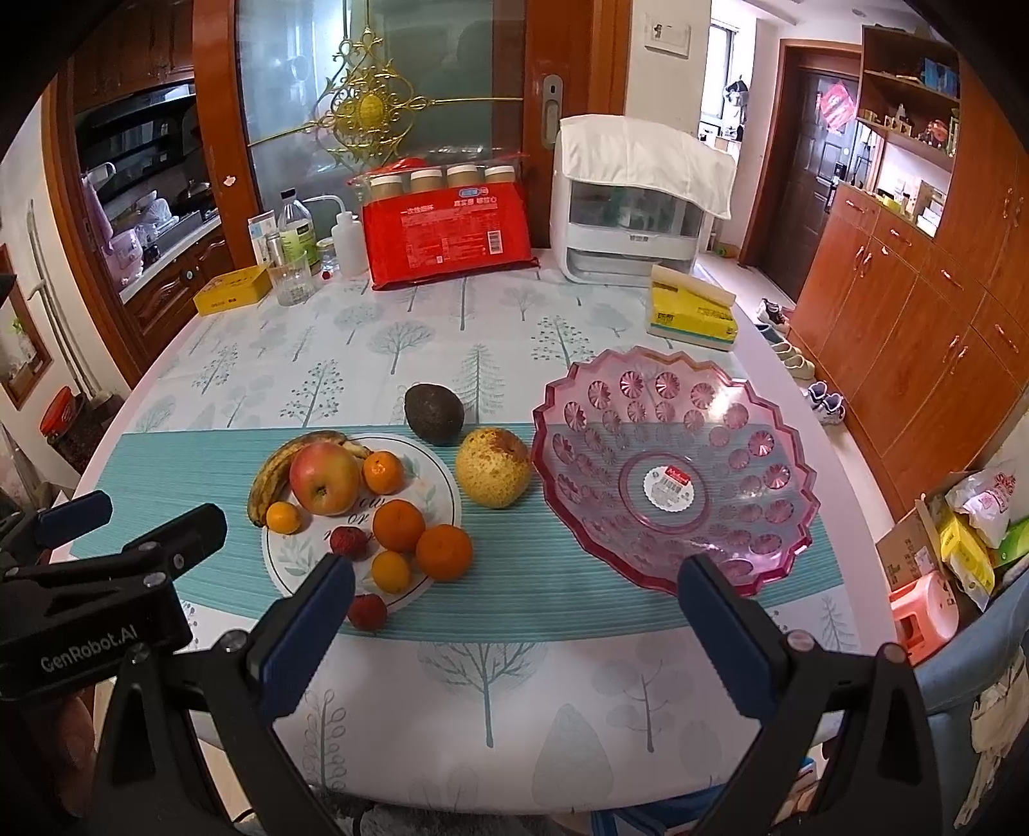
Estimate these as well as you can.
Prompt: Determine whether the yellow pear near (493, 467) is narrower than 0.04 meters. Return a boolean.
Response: false

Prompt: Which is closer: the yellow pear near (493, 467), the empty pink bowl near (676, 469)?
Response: The closer one is the yellow pear.

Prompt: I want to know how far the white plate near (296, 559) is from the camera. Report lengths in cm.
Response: The depth is 31.2 centimeters.

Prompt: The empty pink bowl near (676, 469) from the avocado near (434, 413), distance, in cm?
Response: Close to 25.0 centimeters.

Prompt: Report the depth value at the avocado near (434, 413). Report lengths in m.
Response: Maybe 0.375 meters.

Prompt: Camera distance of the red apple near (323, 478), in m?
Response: I'd say 0.313 meters.

